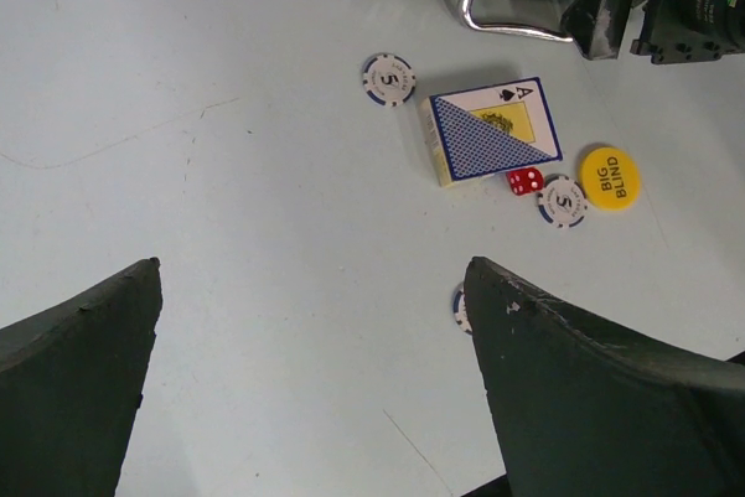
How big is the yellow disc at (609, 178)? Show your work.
Actual size ≈ 4.9 cm
Edge pixels: (604, 148), (616, 210)
Size in pixels = √((616 − 604)² + (210 − 148)²) = 63 px
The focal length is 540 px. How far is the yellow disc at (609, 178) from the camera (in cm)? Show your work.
Depth = focal length × actual size / size in pixels = 540 × 4.9 / 63 = 42.0 cm
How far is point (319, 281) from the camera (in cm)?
36.6
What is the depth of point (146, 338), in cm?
13.6
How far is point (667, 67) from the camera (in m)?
0.444
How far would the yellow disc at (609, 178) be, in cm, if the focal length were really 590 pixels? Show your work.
Depth = focal length × actual size / size in pixels = 590 × 4.9 / 63 = 45.9 cm
